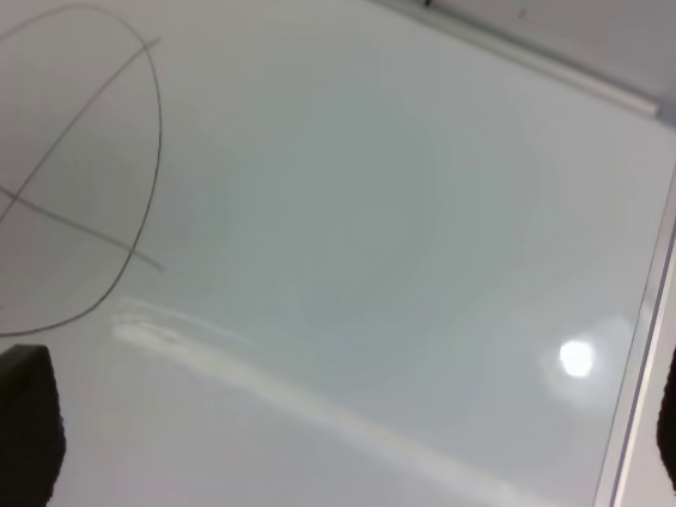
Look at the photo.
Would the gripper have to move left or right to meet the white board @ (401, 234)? right
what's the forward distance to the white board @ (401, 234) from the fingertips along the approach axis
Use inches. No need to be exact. 16 in
